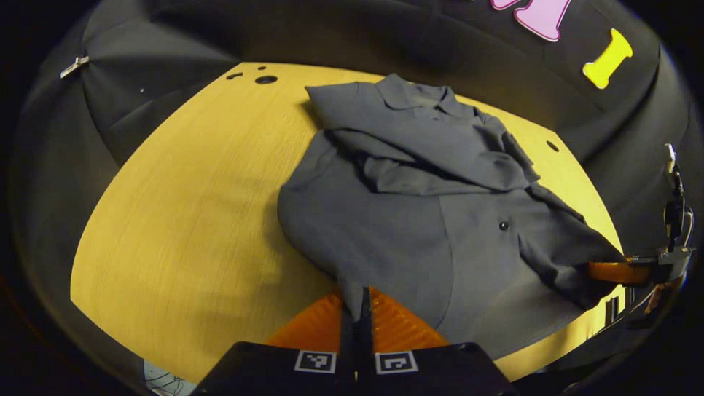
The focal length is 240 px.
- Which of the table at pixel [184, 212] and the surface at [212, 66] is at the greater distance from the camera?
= surface at [212, 66]
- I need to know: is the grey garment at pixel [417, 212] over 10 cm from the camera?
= yes
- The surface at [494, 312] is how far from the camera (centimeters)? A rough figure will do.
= 20
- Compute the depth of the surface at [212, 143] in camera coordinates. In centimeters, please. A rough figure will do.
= 31
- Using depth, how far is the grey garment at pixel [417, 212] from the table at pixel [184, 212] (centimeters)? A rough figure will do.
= 28
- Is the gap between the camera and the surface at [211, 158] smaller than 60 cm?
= yes
